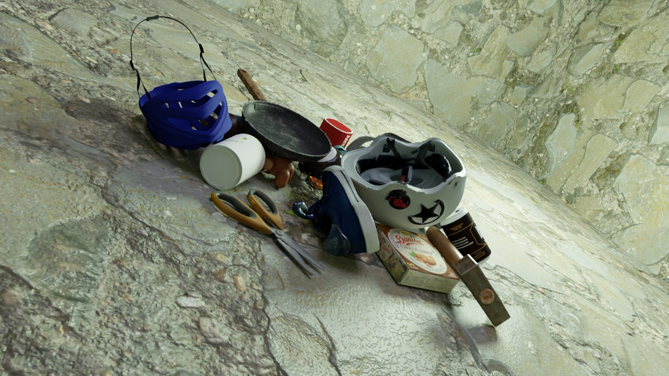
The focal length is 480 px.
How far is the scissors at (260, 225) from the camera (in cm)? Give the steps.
Edge pixels: (212, 192), (322, 271)
True size across the line of sight ≈ 22.1 cm
Size in pixels = √((322 − 212)² + (271 − 192)²) = 135 px
Distance = focal length × true size / size in pixels = 480 × 22.1 / 135 = 78.6 cm
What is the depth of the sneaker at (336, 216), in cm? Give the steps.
Edge pixels: (321, 176), (379, 247)
True size across the line of sight ≈ 17.3 cm
Size in pixels = √((379 − 321)² + (247 − 176)²) = 92 px
Distance = focal length × true size / size in pixels = 480 × 17.3 / 92 = 90.3 cm
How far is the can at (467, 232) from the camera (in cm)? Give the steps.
Edge pixels: (449, 215), (486, 261)
True size across the line of sight ≈ 13.4 cm
Size in pixels = √((486 − 449)² + (261 − 215)²) = 59 px
Distance = focal length × true size / size in pixels = 480 × 13.4 / 59 = 109.0 cm
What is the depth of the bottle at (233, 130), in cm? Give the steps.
Edge pixels: (200, 121), (251, 134)
True size across the line of sight ≈ 11.1 cm
Size in pixels = √((251 − 200)² + (134 − 121)²) = 53 px
Distance = focal length × true size / size in pixels = 480 × 11.1 / 53 = 100.5 cm
